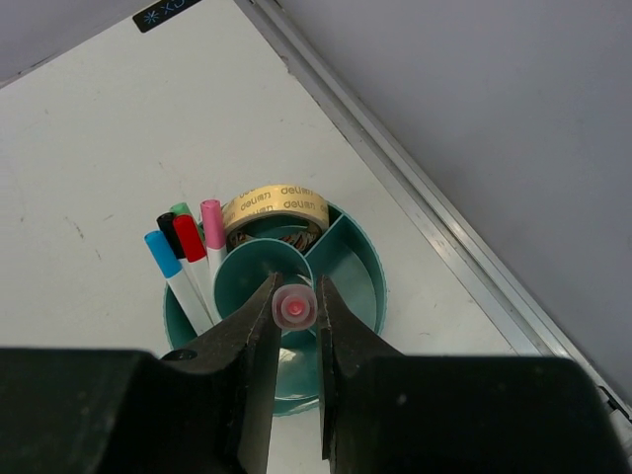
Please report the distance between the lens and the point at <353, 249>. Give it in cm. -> About 32.7 centimetres
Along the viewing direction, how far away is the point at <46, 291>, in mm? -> About 373 millimetres
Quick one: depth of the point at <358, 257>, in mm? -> About 326 millimetres
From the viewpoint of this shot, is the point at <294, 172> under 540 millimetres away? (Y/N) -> Y
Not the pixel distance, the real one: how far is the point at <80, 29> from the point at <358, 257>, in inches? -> About 18.6 inches
